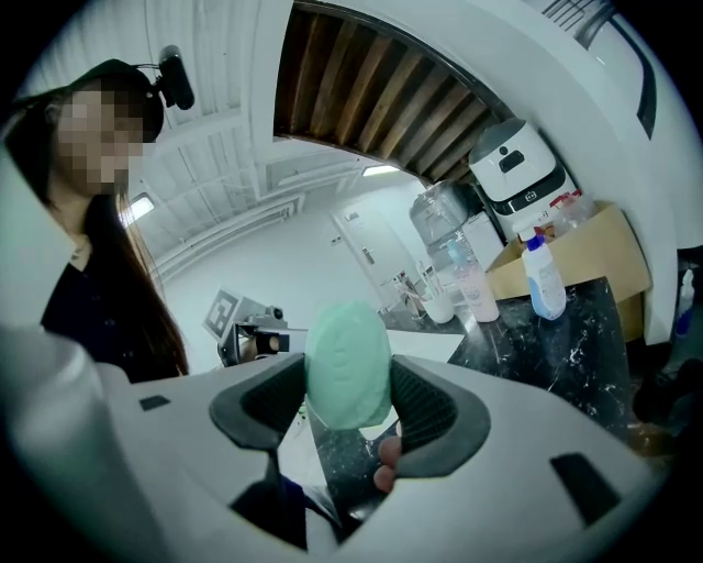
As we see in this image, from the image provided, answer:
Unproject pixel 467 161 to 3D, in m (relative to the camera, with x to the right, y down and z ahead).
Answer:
(1.416, -1.370, 1.521)

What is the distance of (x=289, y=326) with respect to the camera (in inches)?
85.67

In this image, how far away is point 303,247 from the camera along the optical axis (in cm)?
254.4

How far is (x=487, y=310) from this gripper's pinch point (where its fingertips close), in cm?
34.1

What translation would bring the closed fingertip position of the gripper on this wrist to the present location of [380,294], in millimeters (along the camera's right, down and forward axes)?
(522, 282, 2662)

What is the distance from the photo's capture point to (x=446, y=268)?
4.540 ft

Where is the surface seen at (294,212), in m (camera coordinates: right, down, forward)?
(-0.930, -1.036, 2.617)

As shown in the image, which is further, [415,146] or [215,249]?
[215,249]

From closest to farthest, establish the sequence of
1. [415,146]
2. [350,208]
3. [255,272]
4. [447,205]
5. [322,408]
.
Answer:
[322,408]
[447,205]
[415,146]
[255,272]
[350,208]

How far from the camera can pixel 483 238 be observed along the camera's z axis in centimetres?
76.7

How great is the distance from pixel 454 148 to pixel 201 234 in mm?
3345

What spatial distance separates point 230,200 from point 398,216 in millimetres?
3084

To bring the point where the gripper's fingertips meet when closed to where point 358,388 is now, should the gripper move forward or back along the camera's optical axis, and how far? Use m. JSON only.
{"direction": "back", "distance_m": 0.028}

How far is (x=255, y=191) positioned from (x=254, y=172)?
12.40 inches

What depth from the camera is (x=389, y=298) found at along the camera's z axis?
110.34 inches

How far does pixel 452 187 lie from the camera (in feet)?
3.902

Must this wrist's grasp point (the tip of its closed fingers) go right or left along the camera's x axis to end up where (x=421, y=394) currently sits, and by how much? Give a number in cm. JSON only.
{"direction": "right", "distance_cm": 3.9}

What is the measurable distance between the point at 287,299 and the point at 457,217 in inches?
88.24

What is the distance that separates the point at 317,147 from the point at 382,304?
8.121 ft

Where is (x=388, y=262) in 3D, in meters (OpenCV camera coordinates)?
(0.699, -0.223, 2.988)

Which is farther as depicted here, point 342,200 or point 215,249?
point 342,200

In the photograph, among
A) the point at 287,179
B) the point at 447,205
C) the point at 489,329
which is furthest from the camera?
the point at 287,179

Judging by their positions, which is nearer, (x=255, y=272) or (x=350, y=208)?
(x=255, y=272)

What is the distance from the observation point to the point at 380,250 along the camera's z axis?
3001 mm

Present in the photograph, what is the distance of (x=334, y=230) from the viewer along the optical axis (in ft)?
9.207

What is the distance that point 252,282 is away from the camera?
2.158 metres

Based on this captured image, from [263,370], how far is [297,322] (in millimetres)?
2354
